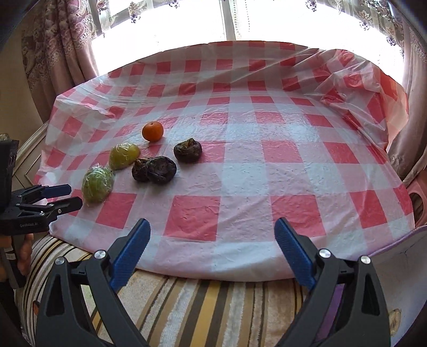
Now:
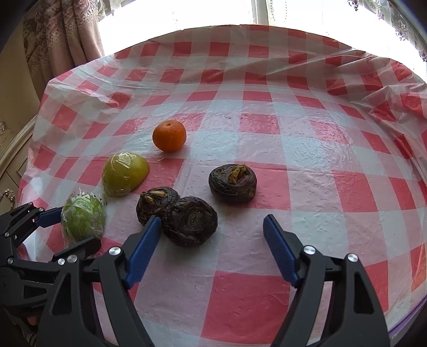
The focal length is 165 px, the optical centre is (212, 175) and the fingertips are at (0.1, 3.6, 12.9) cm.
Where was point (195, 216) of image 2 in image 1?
[163, 165]
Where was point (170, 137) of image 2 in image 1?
[153, 130]
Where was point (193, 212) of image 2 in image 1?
[162, 162]
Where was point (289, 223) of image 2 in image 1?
[221, 168]
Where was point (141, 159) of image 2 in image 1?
[135, 146]
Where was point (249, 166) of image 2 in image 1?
[199, 142]
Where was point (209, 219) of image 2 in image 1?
[170, 166]
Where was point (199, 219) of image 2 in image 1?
[165, 166]
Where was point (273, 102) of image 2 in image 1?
[229, 103]
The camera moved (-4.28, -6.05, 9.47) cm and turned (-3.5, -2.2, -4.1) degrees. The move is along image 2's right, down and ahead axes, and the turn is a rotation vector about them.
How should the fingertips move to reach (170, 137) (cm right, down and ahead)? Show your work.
Same point in image 1: (153, 130)
Lens distortion: too large to triangulate
Depth by eye ~ 18.1 cm
Right of the camera ~ -4.8 cm
Down from the camera ~ -4.4 cm
Offset = (right, down, depth) - fingertips = (-4.8, -4.4, 18.1) - (0.1, 3.6, 12.9) = (-4.9, -8.0, 5.2) cm
Would closing now pinch that exact spot? no
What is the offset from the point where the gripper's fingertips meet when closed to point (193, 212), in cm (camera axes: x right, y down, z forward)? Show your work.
Same point in image 1: (162, 162)
Lens distortion: small
Without the rotation = (162, 162) rotated by (3.5, 2.2, 4.1) degrees = (170, 149)
Shift in y = 149 - 212 = -63 px
Pixels from centre = 149 - 175 = -26 px
Depth = (focal length * move down - pixels from centre * move ahead) / shift = (165 * (-6.05) - (-26) * 9.47) / (-63) = (-998.25 - (-246.22)) / (-63) = -752.03 / (-63) = 11.9 cm
Right of the camera = (x - centre x) * depth / focal length = (193 - 212) * 11.9 / 165 = -1.4 cm
Down from the camera = (y - centre y) * depth / focal length = (212 - 175) * 11.9 / 165 = 2.7 cm
Offset = (right, down, depth) - fingertips = (-1.4, 2.7, 11.9) - (0.1, 3.6, 12.9) = (-1.5, -0.9, -1.0) cm
Would closing now pinch that exact spot? maybe
